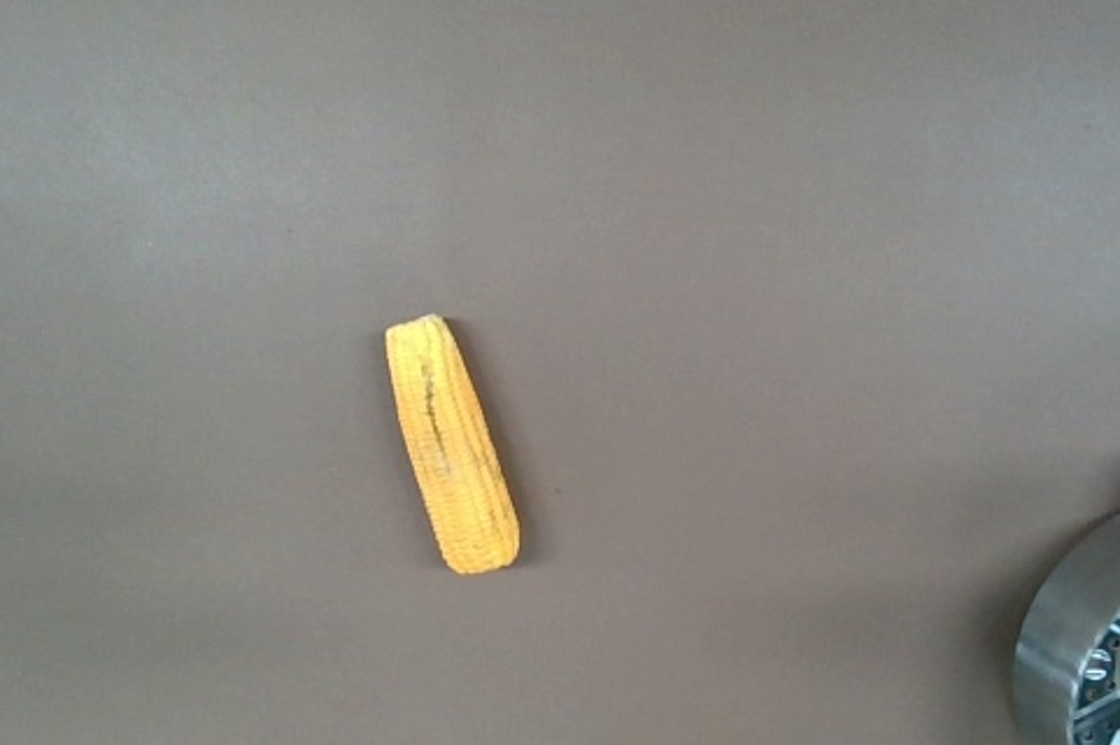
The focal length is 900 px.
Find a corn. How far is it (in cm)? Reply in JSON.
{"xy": [452, 445], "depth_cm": 51.5}
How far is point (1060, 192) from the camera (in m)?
0.529
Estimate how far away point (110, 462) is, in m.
0.566
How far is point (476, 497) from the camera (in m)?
0.520
